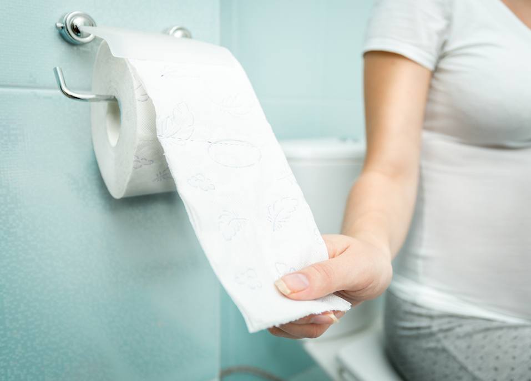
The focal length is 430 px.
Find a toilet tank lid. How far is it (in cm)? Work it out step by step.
Position in the image: (323, 148)
Edge pixels: (282, 148), (364, 148)
Size in pixels = 364 - 282 = 82 px
Physical size ≈ 15.1 cm
Depth = focal length × physical size / size in pixels = 430 × 15.1 / 82 = 79.2 cm
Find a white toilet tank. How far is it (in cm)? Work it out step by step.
Position in the image: (330, 198)
Edge pixels: (318, 140), (353, 329)
Size in pixels = √((353 - 318)² + (329 - 140)²) = 192 px
Physical size ≈ 35.8 cm
Depth = focal length × physical size / size in pixels = 430 × 35.8 / 192 = 80.2 cm
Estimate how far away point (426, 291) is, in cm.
65.7
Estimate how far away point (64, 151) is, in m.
0.503
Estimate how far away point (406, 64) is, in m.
0.581
